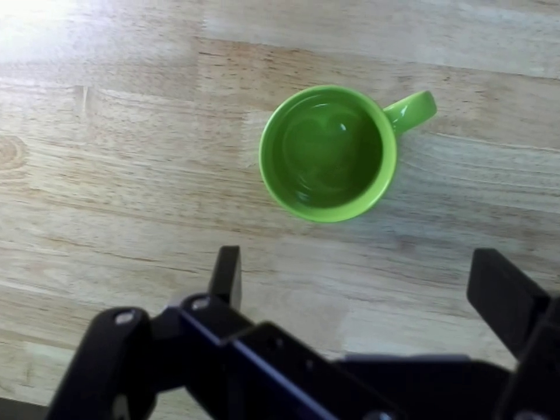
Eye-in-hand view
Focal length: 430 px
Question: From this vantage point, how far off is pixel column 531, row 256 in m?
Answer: 0.36 meters

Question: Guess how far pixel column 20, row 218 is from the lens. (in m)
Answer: 0.40 meters

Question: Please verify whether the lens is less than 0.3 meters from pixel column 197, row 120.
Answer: no

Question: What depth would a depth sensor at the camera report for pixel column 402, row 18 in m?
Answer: 0.33 meters

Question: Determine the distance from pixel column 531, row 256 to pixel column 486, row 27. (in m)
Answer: 0.19 meters

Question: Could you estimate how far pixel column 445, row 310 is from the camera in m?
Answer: 0.38 meters

